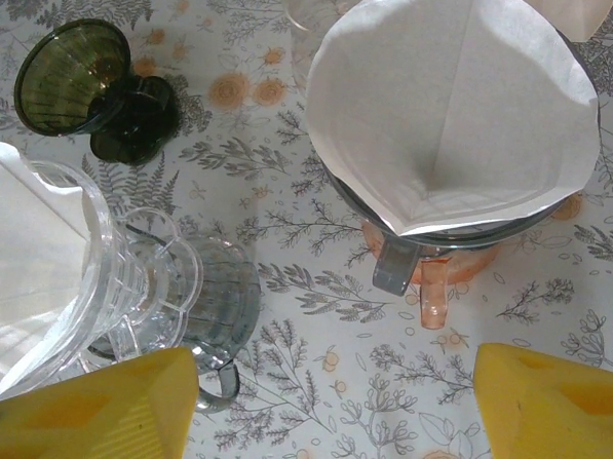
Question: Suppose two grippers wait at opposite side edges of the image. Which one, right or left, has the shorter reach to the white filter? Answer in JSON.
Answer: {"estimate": "right"}

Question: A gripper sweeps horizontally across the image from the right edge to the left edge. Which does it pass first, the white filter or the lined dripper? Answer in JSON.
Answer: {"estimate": "the white filter"}

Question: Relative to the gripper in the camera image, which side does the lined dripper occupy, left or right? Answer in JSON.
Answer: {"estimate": "left"}

